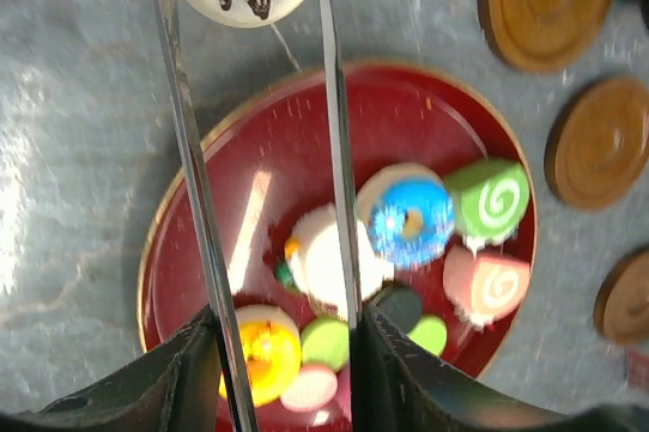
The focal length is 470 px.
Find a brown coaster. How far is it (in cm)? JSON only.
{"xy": [602, 135], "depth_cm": 38.0}
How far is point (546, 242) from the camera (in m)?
0.410
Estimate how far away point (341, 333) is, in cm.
34.8
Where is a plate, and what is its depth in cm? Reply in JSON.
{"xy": [267, 153], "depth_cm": 29.2}
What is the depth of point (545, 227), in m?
0.403
